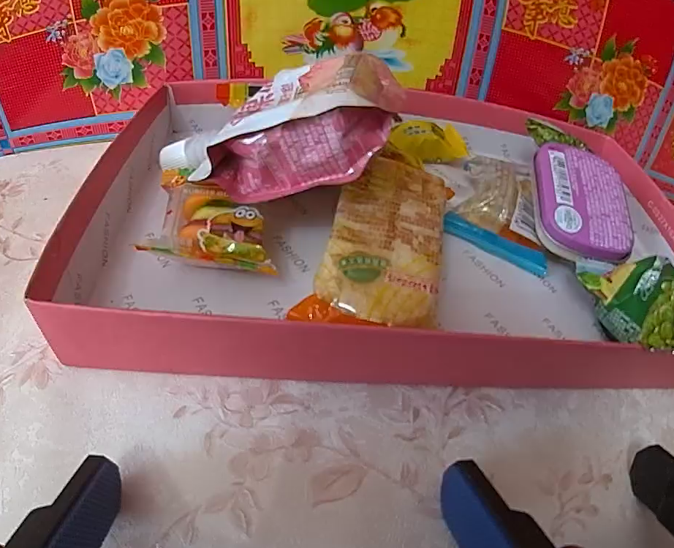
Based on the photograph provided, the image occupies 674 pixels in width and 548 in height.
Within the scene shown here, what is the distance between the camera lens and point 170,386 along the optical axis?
127 mm

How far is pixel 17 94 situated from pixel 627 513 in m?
0.360

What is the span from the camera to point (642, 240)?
0.218 metres

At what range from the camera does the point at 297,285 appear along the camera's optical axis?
0.162 metres

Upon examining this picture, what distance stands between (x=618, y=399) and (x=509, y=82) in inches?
7.26

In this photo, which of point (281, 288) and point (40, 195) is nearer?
point (281, 288)

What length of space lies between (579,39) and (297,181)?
0.205 meters

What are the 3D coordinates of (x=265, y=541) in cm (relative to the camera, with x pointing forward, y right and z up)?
(9.7, -1.7, -6.7)

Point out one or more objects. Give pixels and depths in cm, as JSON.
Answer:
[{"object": "shallow pink box", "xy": [370, 351], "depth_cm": 11.9}, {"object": "green pea bag", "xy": [656, 311], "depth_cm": 12.3}, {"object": "purple tin", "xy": [582, 201], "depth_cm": 17.3}, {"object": "pink spouted pouch", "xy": [297, 150], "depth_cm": 13.9}, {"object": "yellow cracker pack", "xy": [385, 252], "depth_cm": 14.4}, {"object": "small gummy bag", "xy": [217, 230], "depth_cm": 14.8}]

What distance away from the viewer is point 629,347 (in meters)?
0.120

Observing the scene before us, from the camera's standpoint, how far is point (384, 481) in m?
0.113

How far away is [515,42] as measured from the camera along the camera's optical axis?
218 millimetres

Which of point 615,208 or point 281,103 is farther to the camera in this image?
point 615,208

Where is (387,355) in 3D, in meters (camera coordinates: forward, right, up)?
(0.120, 0.014, -0.022)

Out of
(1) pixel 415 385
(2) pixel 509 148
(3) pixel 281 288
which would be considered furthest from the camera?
(2) pixel 509 148

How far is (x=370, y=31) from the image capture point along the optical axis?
0.216 meters

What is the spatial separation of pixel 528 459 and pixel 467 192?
13.9cm

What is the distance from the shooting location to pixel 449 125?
245 mm
